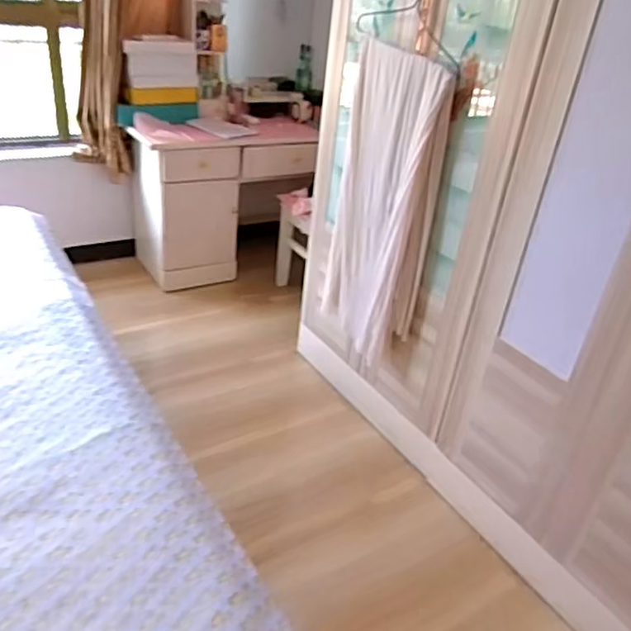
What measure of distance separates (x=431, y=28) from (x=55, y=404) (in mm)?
1293

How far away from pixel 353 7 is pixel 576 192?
0.94 metres

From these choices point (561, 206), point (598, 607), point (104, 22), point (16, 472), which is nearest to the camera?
point (16, 472)

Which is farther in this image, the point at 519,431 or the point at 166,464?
the point at 519,431

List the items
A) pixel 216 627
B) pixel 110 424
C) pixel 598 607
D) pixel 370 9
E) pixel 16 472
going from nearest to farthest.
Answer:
pixel 216 627, pixel 16 472, pixel 110 424, pixel 598 607, pixel 370 9

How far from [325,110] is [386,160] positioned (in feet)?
1.49

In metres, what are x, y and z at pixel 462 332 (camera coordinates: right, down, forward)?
(0.423, 0.049, 1.685)

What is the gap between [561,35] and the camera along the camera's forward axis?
1225 millimetres

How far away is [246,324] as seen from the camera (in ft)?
9.11

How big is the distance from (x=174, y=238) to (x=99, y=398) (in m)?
1.67

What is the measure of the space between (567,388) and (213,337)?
1.76 m

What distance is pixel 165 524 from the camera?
0.99 meters

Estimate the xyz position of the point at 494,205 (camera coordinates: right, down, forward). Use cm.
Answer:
(45.3, -27.9, 148.1)

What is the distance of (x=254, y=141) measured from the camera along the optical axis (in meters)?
2.77

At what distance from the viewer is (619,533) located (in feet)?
4.55

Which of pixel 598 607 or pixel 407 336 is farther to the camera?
pixel 407 336

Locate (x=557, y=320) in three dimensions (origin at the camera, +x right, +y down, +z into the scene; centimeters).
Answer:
(58.0, 1.1, 140.0)

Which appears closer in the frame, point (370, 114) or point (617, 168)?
point (617, 168)

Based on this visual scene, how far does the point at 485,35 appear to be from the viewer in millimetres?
1391

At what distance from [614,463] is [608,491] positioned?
82mm

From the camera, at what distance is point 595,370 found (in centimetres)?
133.0

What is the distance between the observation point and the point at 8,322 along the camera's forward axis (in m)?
1.48

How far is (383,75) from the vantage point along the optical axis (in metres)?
1.64
